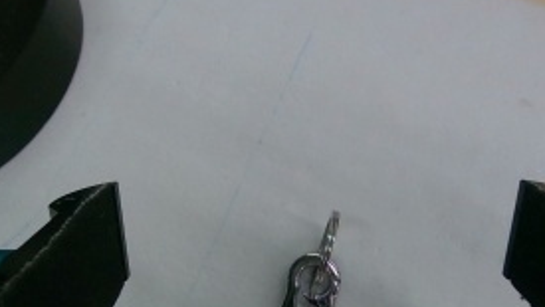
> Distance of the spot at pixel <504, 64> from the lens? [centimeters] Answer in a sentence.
The camera is separated from the spot at pixel <504, 64> by 18.1 cm.
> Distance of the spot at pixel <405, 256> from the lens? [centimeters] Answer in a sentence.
The camera is separated from the spot at pixel <405, 256> by 15.2 cm.
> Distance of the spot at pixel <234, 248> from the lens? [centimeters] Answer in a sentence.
The camera is separated from the spot at pixel <234, 248> by 15.8 cm.
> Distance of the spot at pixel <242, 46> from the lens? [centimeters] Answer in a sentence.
The camera is separated from the spot at pixel <242, 46> by 19.4 cm.
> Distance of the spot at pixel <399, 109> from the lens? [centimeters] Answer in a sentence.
The camera is separated from the spot at pixel <399, 109> by 17.6 cm.
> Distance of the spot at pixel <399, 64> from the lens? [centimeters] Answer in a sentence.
The camera is separated from the spot at pixel <399, 64> by 18.5 cm.
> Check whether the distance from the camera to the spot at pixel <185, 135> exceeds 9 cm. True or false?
True.
